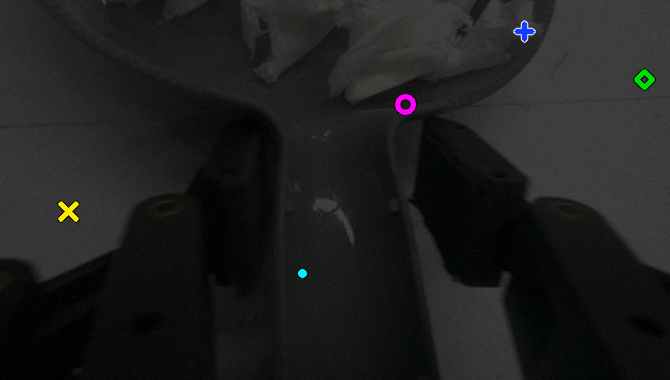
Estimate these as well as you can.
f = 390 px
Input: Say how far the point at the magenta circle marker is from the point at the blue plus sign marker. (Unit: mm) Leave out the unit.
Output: 35
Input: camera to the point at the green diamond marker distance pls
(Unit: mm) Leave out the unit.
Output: 167
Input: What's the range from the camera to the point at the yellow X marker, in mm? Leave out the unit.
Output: 99
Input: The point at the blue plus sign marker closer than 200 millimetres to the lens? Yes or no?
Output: yes
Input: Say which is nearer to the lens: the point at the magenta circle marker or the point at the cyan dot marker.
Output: point at the cyan dot marker
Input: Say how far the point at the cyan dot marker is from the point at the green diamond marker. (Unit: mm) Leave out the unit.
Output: 175
